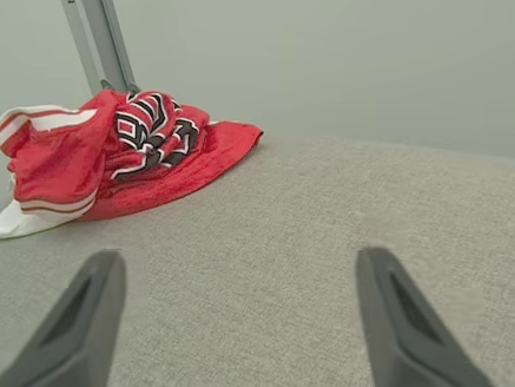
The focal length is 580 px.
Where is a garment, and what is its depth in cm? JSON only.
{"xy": [111, 158], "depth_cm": 45.2}
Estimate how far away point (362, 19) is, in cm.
82.0
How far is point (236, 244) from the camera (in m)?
0.401
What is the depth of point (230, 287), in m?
0.364
